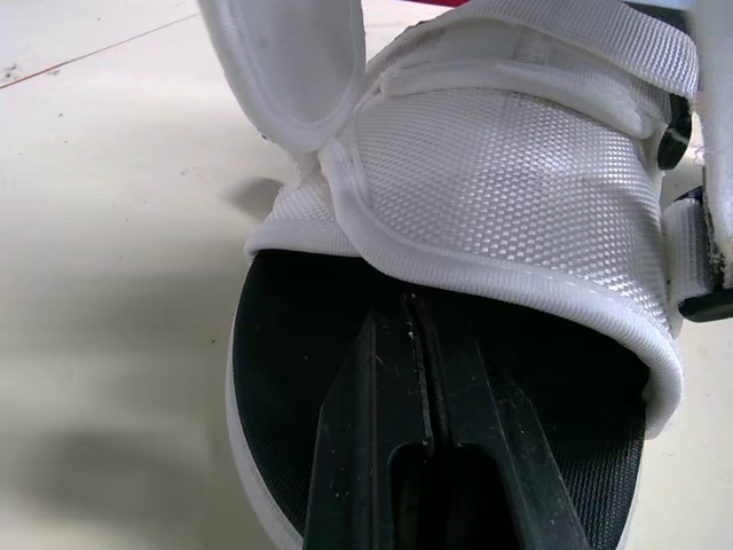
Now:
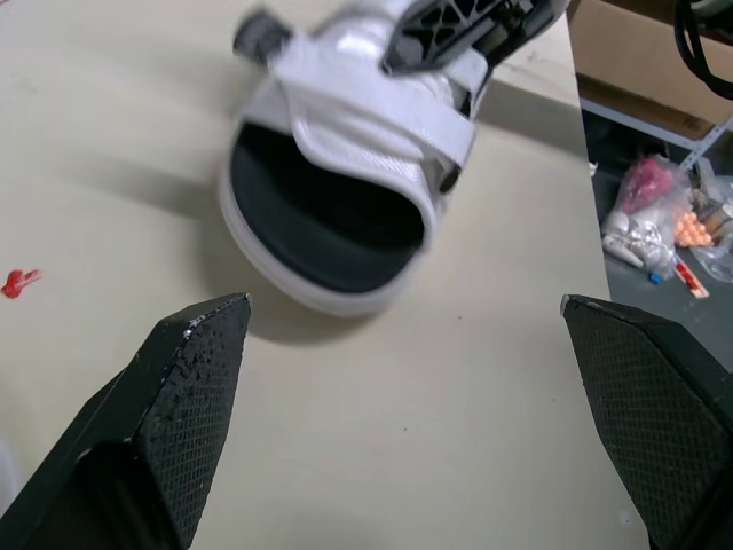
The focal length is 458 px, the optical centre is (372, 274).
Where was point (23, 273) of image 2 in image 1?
out of view
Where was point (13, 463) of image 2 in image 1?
out of view
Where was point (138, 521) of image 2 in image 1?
on the gripper
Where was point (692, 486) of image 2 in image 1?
on the gripper
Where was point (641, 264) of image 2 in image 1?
out of view
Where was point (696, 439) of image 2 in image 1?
on the gripper
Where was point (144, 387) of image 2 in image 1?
on the gripper
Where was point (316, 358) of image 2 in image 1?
out of view
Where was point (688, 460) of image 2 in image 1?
on the gripper
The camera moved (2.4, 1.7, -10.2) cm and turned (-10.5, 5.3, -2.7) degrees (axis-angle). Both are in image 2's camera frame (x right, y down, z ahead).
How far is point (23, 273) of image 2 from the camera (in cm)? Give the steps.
Same point in image 1: out of view, so can't triangulate
Depth ≈ 17.6 cm
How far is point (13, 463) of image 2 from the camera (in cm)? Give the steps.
Same point in image 1: out of view, so can't triangulate
Depth ≈ 13.1 cm
